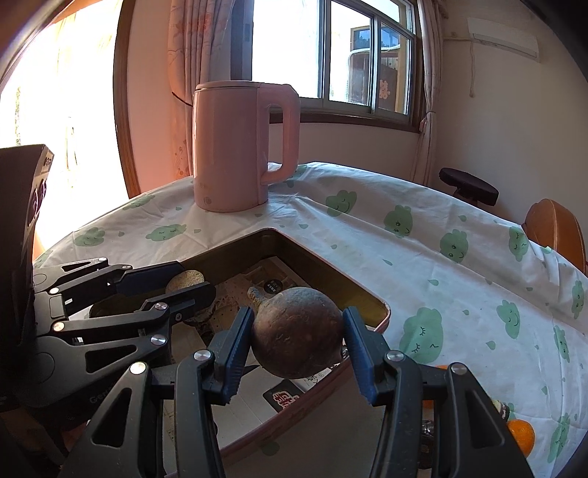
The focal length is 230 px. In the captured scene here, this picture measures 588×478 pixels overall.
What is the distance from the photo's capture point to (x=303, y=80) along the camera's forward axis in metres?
1.06

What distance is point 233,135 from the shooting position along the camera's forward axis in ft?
0.97

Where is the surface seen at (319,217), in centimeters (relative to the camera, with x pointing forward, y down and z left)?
(32.5, -5.2, -3.3)

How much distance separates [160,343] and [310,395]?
77 millimetres

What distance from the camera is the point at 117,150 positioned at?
67.9cm

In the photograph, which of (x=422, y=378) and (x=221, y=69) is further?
(x=221, y=69)

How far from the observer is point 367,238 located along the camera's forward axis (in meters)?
0.29

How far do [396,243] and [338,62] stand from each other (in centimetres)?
151.0

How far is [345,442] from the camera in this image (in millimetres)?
106

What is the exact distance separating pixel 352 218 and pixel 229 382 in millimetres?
291

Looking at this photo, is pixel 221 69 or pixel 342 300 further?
pixel 221 69

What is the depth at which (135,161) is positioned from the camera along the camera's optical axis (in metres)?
0.74

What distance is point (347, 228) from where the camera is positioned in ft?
1.01

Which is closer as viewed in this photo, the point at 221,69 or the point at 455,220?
the point at 455,220

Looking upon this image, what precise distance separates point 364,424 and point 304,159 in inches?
52.36

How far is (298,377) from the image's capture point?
9.7 cm

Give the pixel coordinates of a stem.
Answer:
(256, 297)

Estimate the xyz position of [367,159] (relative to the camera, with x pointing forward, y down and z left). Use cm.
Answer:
(154.5, -71.1, -53.8)
